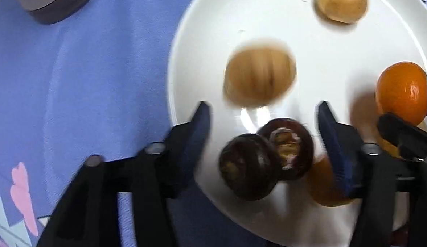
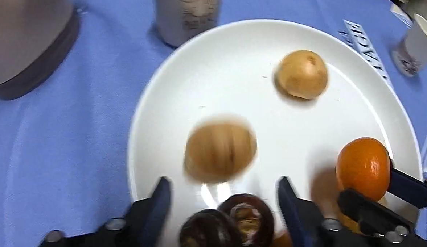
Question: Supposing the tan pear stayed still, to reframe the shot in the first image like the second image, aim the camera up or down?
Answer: up

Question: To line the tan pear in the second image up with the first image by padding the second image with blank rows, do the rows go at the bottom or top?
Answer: bottom

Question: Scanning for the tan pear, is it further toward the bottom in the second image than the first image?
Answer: yes

